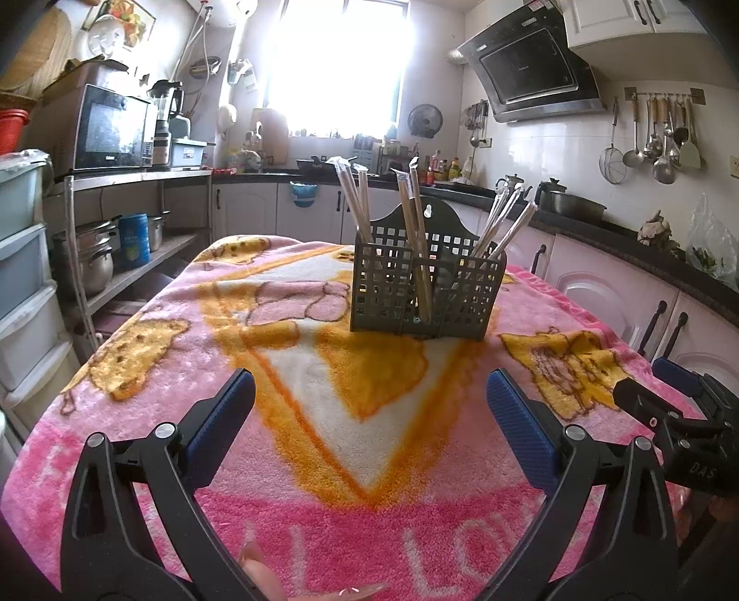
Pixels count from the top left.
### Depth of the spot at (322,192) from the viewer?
1.61 meters

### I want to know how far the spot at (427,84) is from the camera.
1.88 meters

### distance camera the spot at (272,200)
1.58 meters

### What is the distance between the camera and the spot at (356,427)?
0.20 meters

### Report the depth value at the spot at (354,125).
2.03 meters

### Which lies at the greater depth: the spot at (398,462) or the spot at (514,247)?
The spot at (514,247)

